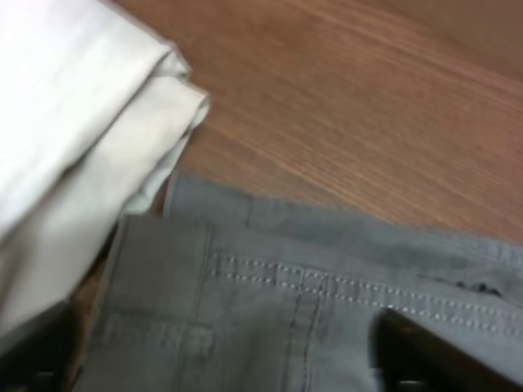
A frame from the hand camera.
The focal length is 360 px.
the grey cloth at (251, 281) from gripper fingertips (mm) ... 78
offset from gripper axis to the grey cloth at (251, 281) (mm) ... 11 right / 40 down
